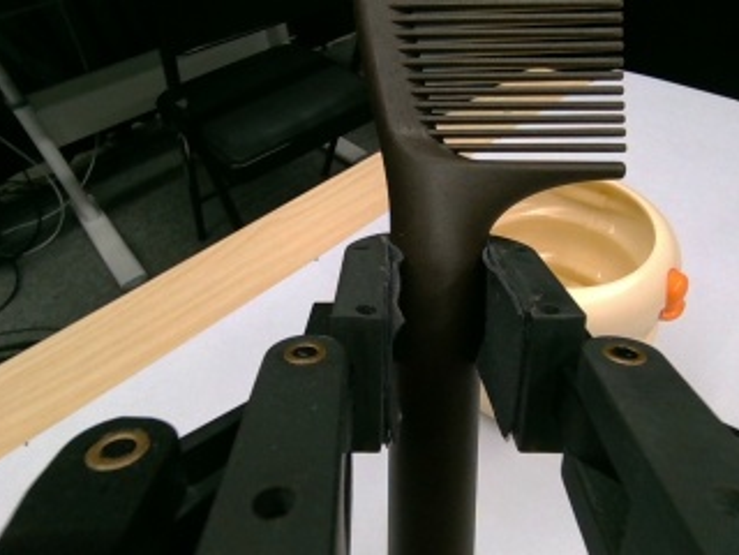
1. Point (8, 433) and point (262, 195): which one is nearer to the camera? Tell me briefly.
Point (8, 433) is closer to the camera.
2. Is point (215, 334) at less than 200 mm from the camera? Write 1 for yes and 0 for no.
0
3. How far does the camera sit from point (377, 496)? [mm] Tell me briefly.
234 mm.
4. Tell me the distance between point (79, 278) and point (439, 144). [mm] Tell me briefly.
That's roughly 1540 mm.
5. Depth check: which is nearer the camera, point (439, 144) or point (79, 278)? Tell me briefly.
Point (439, 144) is nearer.
